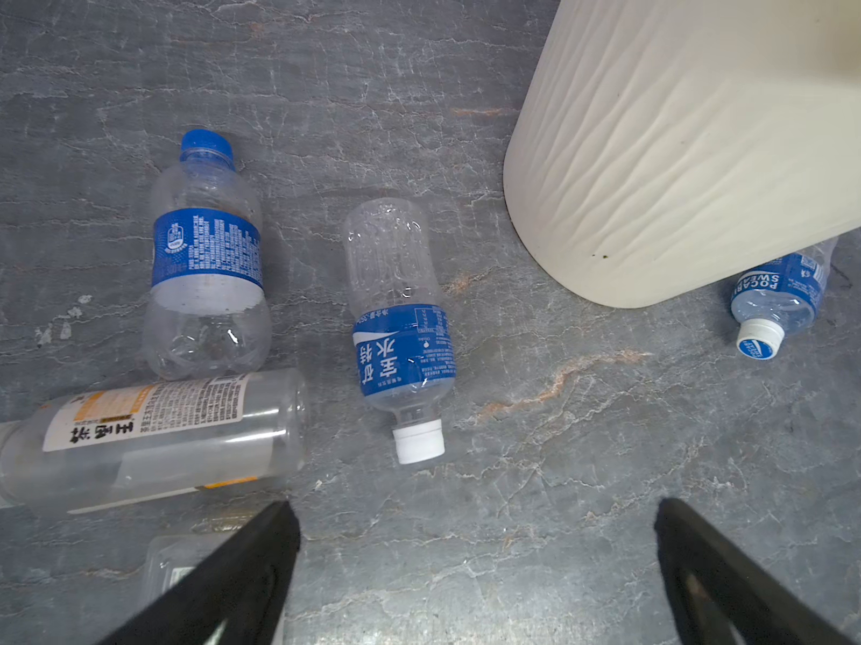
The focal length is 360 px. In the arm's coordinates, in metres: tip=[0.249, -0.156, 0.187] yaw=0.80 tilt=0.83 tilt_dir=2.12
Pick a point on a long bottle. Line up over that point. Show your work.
Long bottle: pixel (135, 441)
Spot straight below the gripper: (398, 479)
Offset right in the image ≈ -0.135 m
Offset up in the image ≈ 0.023 m
Image right, in the arm's axes = (cos(yaw), sin(yaw)) = (cos(0.80), sin(0.80)) = (0.697, 0.717)
Image up, in the arm's axes = (-sin(yaw), cos(yaw)) = (-0.717, 0.697)
Move = offset right × image right + offset up × image up = -0.135 × (0.697, 0.717) + 0.023 × (-0.717, 0.697) = (-0.111, -0.081) m
Target = tip + move = (0.249, -0.156) + (-0.111, -0.081) = (0.138, -0.237) m
Length of the move = √((-0.111)² + (-0.081)²) = 0.137 m
Lined up before moving (within 0.02 m)? 0.137 ≥ 0.02, so no
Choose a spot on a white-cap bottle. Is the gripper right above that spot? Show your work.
White-cap bottle: pixel (400, 329)
Spot straight below the gripper: (398, 479)
Offset right in the image ≈ -0.009 m
Offset up in the image ≈ 0.083 m
Image right, in the arm's axes = (cos(yaw), sin(yaw)) = (cos(0.80), sin(0.80)) = (0.697, 0.717)
Image up, in the arm's axes = (-sin(yaw), cos(yaw)) = (-0.717, 0.697)
Move = offset right × image right + offset up × image up = -0.009 × (0.697, 0.717) + 0.083 × (-0.717, 0.697) = (-0.066, 0.051) m
Target = tip + move = (0.249, -0.156) + (-0.066, 0.051) = (0.183, -0.105) m
Length of the move = √((-0.066)² + 0.051²) = 0.083 m
Lined up (within 0.02 m)? 0.083 ≥ 0.02, so no
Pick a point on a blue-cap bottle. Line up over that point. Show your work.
Blue-cap bottle: pixel (205, 262)
Spot straight below the gripper: (398, 479)
Offset right in the image ≈ -0.122 m
Offset up in the image ≈ 0.114 m
Image right, in the arm's axes = (cos(yaw), sin(yaw)) = (cos(0.80), sin(0.80)) = (0.697, 0.717)
Image up, in the arm's axes = (-sin(yaw), cos(yaw)) = (-0.717, 0.697)
Move = offset right × image right + offset up × image up = -0.122 × (0.697, 0.717) + 0.114 × (-0.717, 0.697) = (-0.167, -0.008) m
Target = tip + move = (0.249, -0.156) + (-0.167, -0.008) = (0.082, -0.164) m
Length of the move = √((-0.167)² + (-0.008)²) = 0.167 m
Lined up before moving (within 0.02 m)? 0.167 ≥ 0.02, so no
